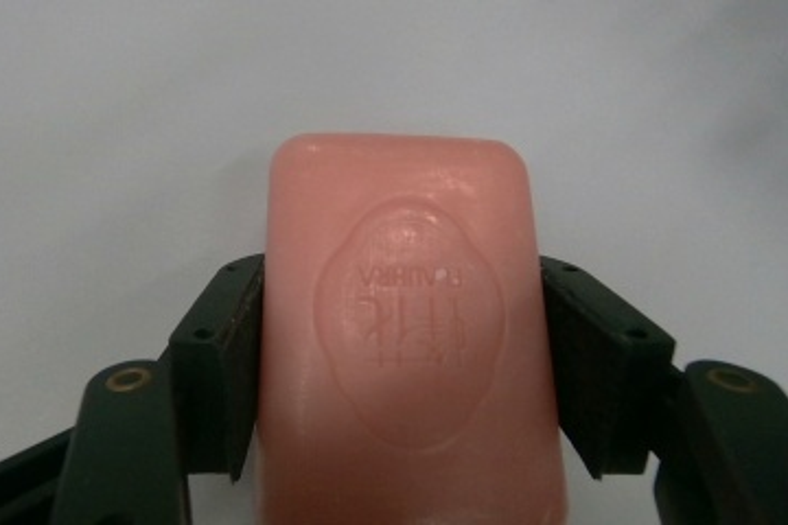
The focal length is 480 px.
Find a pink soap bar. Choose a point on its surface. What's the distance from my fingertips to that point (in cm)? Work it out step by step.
Where the fingertips would meet: pixel (389, 289), depth ≈ 11.2 cm
Pink soap bar: pixel (408, 425), depth ≈ 6.9 cm
Ahead = object depth - fingertip depth = 6.9 - 11.2 = -4.3 cm
Right of the fingertips ≈ -0.1 cm
Down from the fingertips ≈ 1.7 cm
Distance = √(ahead² + right² + down²) = √((-4.3)² + (-0.1)² + 1.7²) = 4.6 cm
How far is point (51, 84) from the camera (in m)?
0.12
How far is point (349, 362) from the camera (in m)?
0.07
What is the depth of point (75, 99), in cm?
12.3
